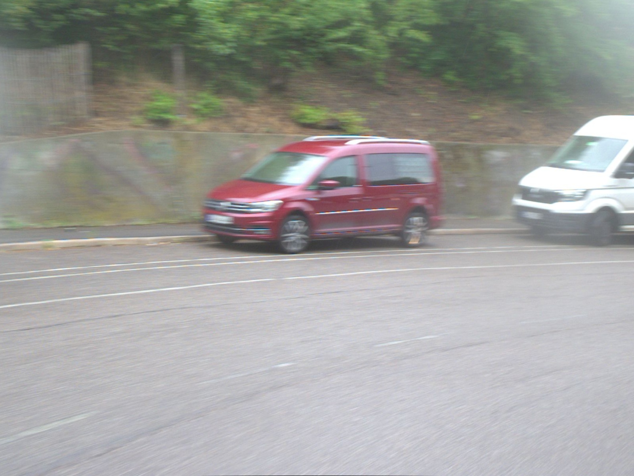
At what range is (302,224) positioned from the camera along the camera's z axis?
857 inches

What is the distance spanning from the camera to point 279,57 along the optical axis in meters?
28.2

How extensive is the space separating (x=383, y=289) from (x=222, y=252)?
427cm

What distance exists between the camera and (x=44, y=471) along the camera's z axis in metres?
7.07

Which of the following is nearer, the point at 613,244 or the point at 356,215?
the point at 356,215

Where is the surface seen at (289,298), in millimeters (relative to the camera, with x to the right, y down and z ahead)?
(-333, 717, 16363)

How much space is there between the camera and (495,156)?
3030cm

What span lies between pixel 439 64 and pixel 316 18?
18.6 ft

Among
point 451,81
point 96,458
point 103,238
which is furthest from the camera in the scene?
point 451,81

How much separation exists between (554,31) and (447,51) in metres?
2.62

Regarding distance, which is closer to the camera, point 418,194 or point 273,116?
point 418,194

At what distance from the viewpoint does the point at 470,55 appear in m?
32.8

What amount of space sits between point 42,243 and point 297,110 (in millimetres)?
9341

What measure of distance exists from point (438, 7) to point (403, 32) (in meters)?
2.59

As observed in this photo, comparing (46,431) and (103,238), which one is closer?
(46,431)

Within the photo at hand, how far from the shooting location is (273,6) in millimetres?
30444

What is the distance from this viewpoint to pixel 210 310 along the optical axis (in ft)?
49.0

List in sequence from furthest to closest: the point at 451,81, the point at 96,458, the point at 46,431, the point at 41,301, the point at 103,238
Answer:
1. the point at 451,81
2. the point at 103,238
3. the point at 41,301
4. the point at 46,431
5. the point at 96,458

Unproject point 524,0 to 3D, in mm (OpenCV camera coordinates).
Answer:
(4595, -5223, 30137)

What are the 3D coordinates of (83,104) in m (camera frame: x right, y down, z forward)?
(-4.26, -2.41, 24.80)

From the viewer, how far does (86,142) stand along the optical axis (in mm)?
24176

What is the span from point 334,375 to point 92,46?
15.0 metres

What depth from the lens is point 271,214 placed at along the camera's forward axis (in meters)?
21.5
